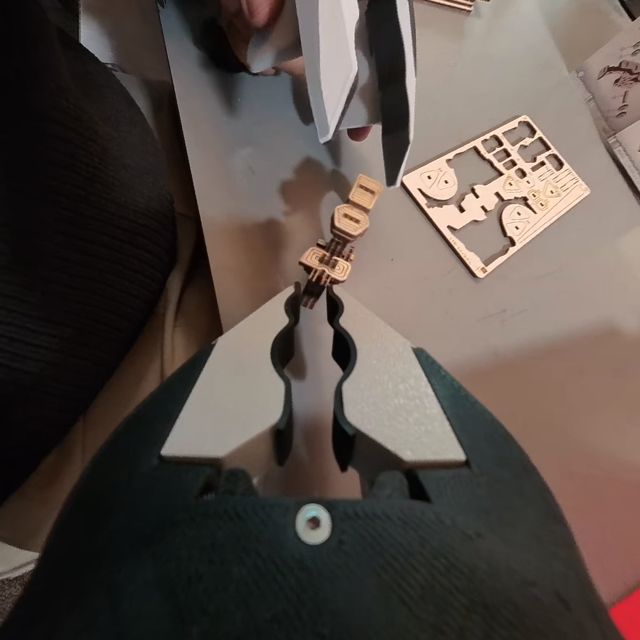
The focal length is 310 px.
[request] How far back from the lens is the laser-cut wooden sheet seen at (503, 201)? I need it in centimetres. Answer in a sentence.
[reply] The camera sees the laser-cut wooden sheet seen at (503, 201) at a depth of 24.3 centimetres.
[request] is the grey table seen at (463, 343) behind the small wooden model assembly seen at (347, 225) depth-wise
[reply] yes
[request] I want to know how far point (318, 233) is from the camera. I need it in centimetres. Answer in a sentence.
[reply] Seen from the camera, point (318, 233) lies at a depth of 19.2 centimetres.
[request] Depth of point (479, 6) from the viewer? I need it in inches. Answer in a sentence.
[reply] The distance from the camera to point (479, 6) is 12.4 inches.
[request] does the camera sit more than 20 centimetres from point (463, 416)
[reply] no
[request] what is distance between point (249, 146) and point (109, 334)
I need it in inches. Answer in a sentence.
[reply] Measured in 3D, the distance from point (249, 146) to point (109, 334) is 5.6 inches.
